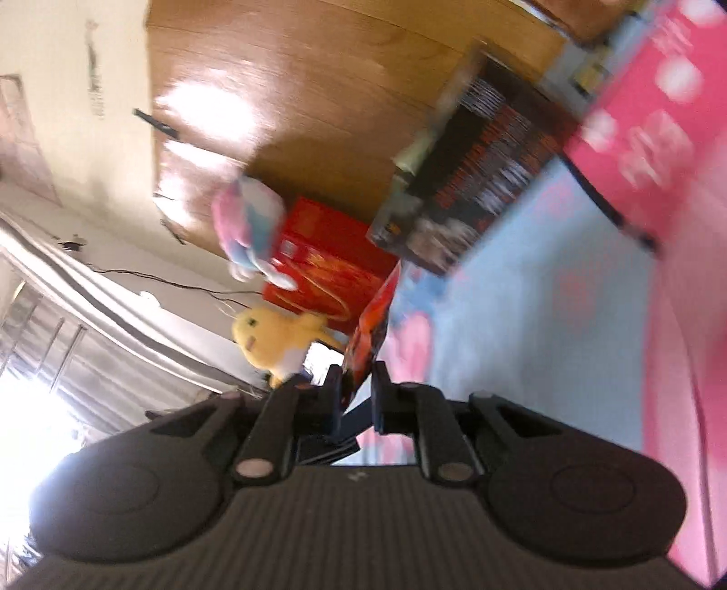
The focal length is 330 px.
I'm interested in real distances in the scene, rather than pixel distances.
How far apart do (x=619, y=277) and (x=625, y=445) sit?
0.225 ft

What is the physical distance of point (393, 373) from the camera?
0.336 metres

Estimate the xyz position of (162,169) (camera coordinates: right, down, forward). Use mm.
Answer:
(-396, -254, 589)

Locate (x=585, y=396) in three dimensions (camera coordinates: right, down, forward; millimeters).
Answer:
(91, 41, 106)

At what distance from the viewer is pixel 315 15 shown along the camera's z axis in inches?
11.69

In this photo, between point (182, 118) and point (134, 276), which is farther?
point (134, 276)

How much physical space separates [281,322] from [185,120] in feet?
1.335

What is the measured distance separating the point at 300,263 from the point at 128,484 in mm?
495

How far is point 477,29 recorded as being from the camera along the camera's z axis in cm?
27.7

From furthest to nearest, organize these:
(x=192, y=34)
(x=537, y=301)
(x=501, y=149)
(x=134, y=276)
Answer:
(x=134, y=276), (x=192, y=34), (x=501, y=149), (x=537, y=301)

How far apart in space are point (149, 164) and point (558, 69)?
731 millimetres

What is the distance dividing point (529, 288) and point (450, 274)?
5.15 inches

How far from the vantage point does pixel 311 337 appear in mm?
604

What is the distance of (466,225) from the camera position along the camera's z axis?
261mm

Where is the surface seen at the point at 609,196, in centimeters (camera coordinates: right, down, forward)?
(12.5, -4.7, 12.7)

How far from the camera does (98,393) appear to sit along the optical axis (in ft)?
5.495

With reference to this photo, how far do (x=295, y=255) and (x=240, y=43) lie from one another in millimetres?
330

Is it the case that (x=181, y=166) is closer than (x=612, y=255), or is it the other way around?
(x=612, y=255)

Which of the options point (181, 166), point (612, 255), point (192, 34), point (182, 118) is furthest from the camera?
point (181, 166)

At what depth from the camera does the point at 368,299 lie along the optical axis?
1.836 ft

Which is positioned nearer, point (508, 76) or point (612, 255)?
point (612, 255)

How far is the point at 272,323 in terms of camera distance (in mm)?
604

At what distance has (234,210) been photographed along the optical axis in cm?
49.3
